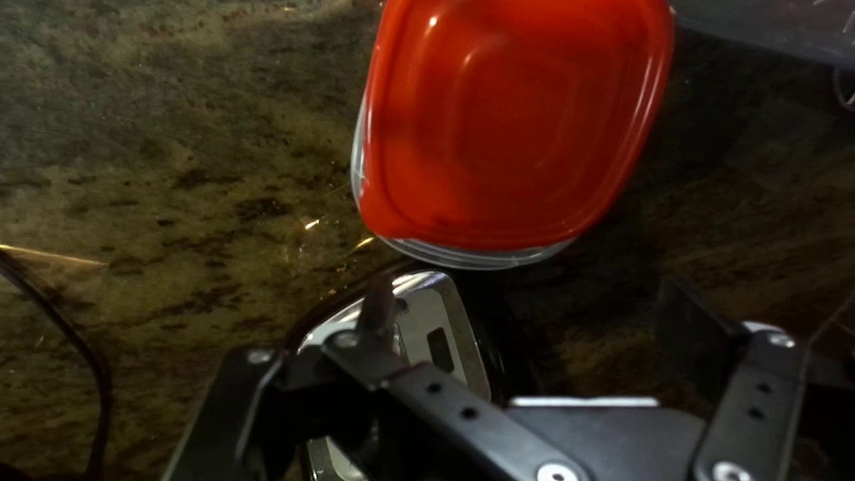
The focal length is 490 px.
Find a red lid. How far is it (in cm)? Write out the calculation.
Location: (515, 87)
Edges: (365, 124), (649, 124)
Apparent size = 649 - 365 = 284 px
True size ~ 15.3 cm
Distance from the camera = focal length * true size / apparent size = 490 * 15.3 / 284 = 26.4 cm
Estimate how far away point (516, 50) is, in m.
0.24
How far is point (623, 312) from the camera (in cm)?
49.9
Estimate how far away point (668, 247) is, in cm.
46.6
